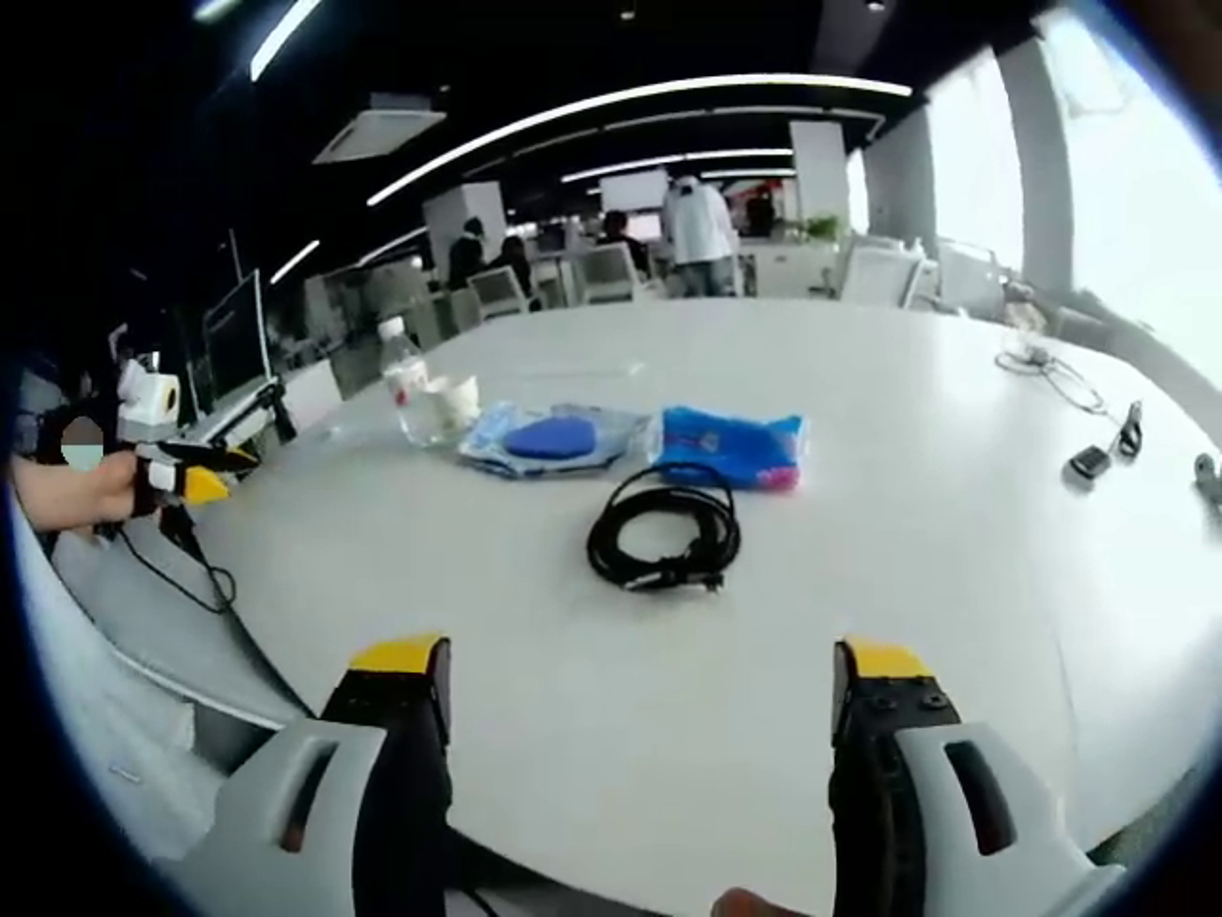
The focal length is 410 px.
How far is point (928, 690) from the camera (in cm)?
6.2
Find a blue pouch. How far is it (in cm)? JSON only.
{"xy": [757, 453], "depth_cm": 35.4}
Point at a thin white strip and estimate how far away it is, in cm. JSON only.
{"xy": [493, 134], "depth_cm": 314.7}
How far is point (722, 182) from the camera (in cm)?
432.6
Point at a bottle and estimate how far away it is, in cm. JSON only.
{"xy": [405, 371], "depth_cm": 44.7}
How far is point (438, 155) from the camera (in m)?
3.26
